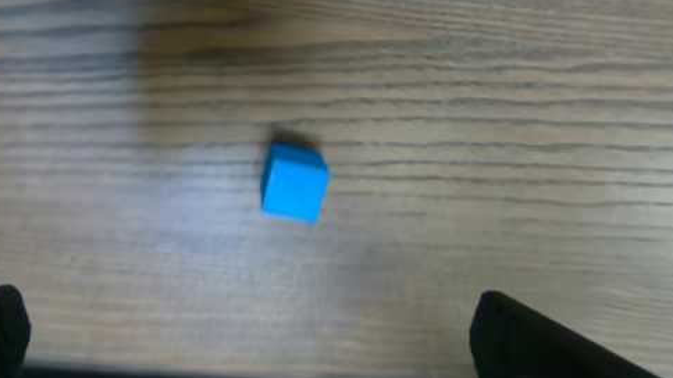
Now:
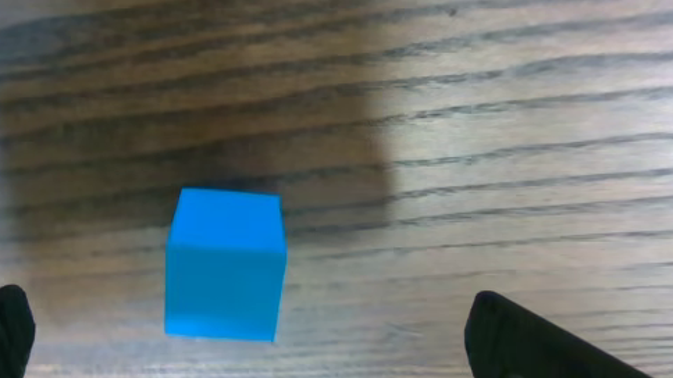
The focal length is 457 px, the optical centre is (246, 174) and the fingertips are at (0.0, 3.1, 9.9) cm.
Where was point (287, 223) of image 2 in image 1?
[324, 170]
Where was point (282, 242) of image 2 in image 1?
[326, 174]
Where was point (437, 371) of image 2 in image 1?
[397, 277]
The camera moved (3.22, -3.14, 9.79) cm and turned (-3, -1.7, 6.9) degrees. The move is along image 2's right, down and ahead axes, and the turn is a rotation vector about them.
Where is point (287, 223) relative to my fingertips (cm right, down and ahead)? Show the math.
Same point in image 1: (324, 170)
Lens distortion: small
Without the rotation = (324, 170) rotated by (3, 1.7, -6.9) degrees = (336, 136)
Shift in y = 136 - 223 = -87 px
Pixels from centre = 136 - 174 = -38 px
Depth = (focal length × move down - pixels from centre × move ahead) / shift = (457 × (-3.14) - (-38) × 9.79) / (-87) = (-1434.98 - (-372.02)) / (-87) = -1062.96 / (-87) = 12.2 cm
Right of the camera = (x - centre x) × depth / focal length = (287 - 246) × 12.2 / 457 = 1.1 cm
Down from the camera = (y - centre y) × depth / focal length = (223 - 174) × 12.2 / 457 = 1.3 cm
Offset = (right, down, depth) - fingertips = (1.1, 1.3, 12.2) - (0.0, 3.1, 9.9) = (1.1, -1.8, 2.3) cm
If I closed now, would that point be between the fingertips? no
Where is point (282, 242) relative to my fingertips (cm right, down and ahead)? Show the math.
Same point in image 1: (326, 174)
Lens distortion: small
Without the rotation = (326, 174) rotated by (3, 1.7, -6.9) degrees = (338, 140)
Shift in y = 140 - 242 = -102 px
Pixels from centre = 140 - 174 = -34 px
Depth = (focal length × move down - pixels from centre × move ahead) / shift = (457 × (-3.14) - (-34) × 9.79) / (-102) = (-1434.98 - (-332.86)) / (-102) = -1102.12 / (-102) = 10.8 cm
Right of the camera = (x - centre x) × depth / focal length = (282 - 246) × 10.8 / 457 = 0.9 cm
Down from the camera = (y - centre y) × depth / focal length = (242 - 174) × 10.8 / 457 = 1.6 cm
Offset = (right, down, depth) - fingertips = (0.9, 1.6, 10.8) - (0.0, 3.1, 9.9) = (0.9, -1.5, 0.9) cm
If I closed now, would that point be between the fingertips? maybe
